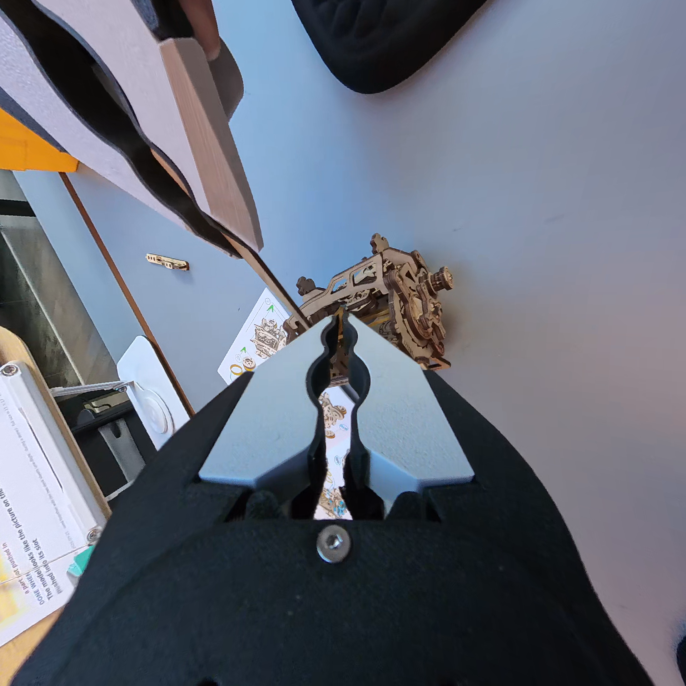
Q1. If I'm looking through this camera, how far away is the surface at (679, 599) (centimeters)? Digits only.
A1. 16

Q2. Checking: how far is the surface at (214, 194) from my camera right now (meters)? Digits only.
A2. 0.10

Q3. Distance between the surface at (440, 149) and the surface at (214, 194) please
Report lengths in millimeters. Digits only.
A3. 132

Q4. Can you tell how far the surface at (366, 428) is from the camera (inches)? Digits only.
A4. 3

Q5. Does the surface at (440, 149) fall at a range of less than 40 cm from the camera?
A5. Yes.

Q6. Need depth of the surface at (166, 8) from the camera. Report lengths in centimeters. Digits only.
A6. 7

